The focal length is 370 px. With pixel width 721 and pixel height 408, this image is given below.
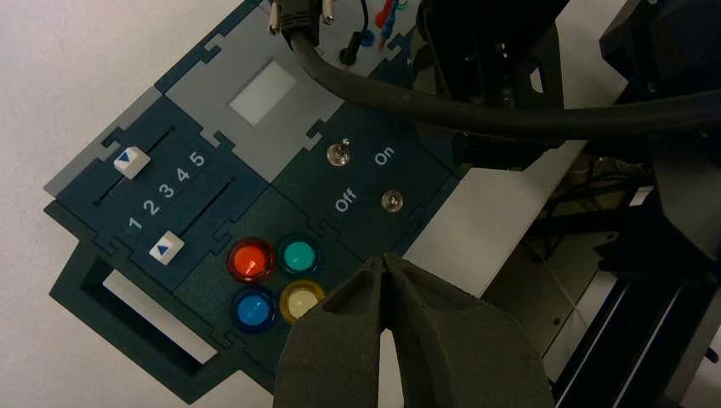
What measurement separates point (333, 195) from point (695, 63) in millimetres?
298

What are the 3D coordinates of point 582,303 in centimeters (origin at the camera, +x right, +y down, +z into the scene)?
(29.0, 12.8, 47.6)

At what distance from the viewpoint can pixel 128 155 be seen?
240 millimetres

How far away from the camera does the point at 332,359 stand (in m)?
0.071

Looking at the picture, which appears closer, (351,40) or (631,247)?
(351,40)

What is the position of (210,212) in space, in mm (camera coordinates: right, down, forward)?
(-105, 5, 259)

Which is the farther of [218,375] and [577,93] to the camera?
[577,93]

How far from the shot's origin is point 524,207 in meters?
0.396

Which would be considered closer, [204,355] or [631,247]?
[204,355]

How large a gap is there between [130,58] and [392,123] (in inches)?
10.25

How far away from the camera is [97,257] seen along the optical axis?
243mm

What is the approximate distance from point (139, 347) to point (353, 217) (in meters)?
0.168

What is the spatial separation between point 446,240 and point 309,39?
288mm

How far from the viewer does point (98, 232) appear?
24.4cm

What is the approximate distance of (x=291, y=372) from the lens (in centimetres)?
6.9

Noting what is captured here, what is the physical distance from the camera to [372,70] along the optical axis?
11.51 inches

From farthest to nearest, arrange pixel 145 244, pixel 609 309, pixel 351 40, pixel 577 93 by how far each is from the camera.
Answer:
pixel 577 93
pixel 609 309
pixel 351 40
pixel 145 244

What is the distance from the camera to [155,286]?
24.7cm

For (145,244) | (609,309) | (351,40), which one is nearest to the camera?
(145,244)

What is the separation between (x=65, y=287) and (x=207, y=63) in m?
0.181

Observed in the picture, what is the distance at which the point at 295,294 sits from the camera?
0.257 metres

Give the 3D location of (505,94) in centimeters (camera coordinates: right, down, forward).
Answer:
(6.6, -5.0, 16.6)
